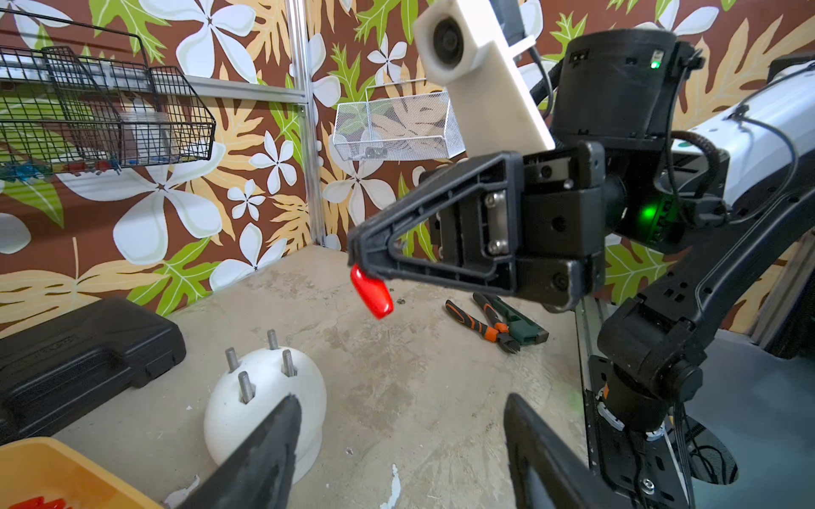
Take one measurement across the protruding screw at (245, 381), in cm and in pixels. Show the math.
Actual span: about 2.7 cm
Edge pixels: (244, 371), (248, 401)
Apparent span = sqrt((248 - 244)^2 + (401 - 371)^2) = 30 px
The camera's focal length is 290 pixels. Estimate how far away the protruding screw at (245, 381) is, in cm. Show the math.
Distance = focal length * actual span / apparent span = 290 * 2.7 / 30 = 26.1 cm
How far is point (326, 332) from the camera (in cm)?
51.3
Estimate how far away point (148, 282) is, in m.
0.542
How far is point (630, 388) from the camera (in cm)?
33.5
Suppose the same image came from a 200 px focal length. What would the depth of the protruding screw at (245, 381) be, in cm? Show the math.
Distance = focal length * actual span / apparent span = 200 * 2.7 / 30 = 18.0 cm
